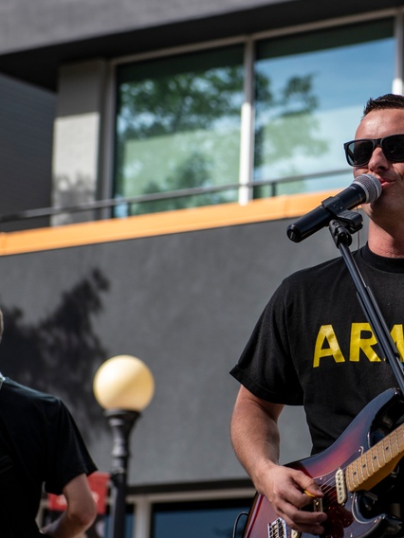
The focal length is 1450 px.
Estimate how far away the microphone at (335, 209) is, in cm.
377.9
